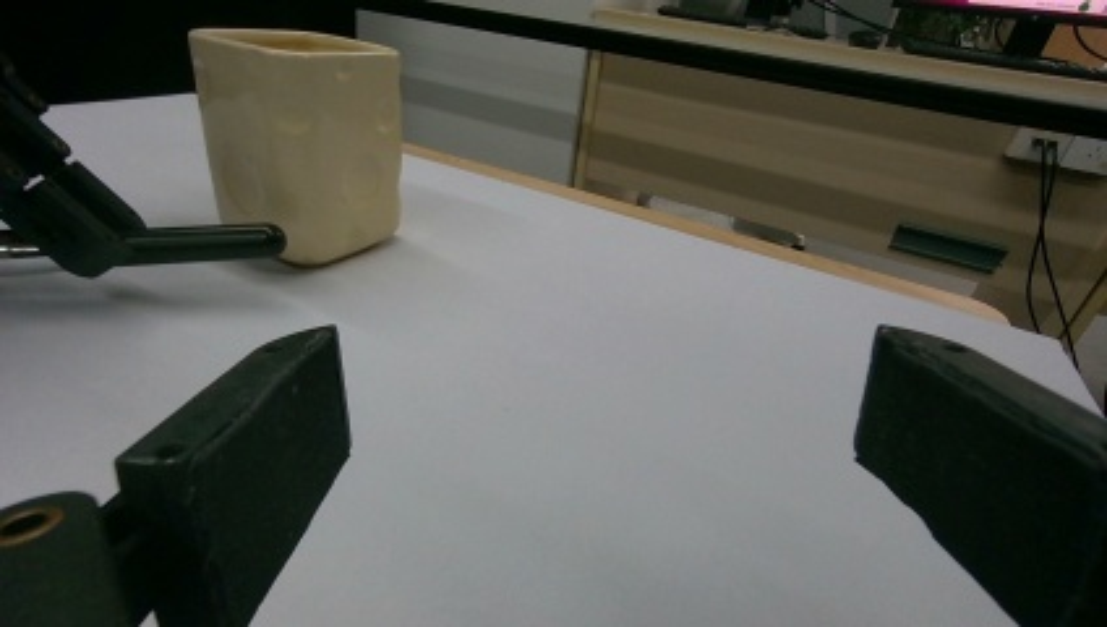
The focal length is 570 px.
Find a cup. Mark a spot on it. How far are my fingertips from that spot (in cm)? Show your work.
Where the fingertips would meet: at (597, 346), depth ~ 11.2 cm
Cup: at (298, 90), depth ~ 25.8 cm
Ahead = object depth - fingertip depth = 25.8 - 11.2 = 14.6 cm
Right of the fingertips ~ -12.5 cm
Down from the fingertips ~ -10.9 cm
Straight-line distance = sqrt(ahead**2 + right**2 + down**2) = sqrt(14.6**2 + (-12.5)**2 + (-10.9)**2) = 22.1 cm
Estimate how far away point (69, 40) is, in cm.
88.2
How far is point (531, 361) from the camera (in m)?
0.260
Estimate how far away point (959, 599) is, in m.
0.175
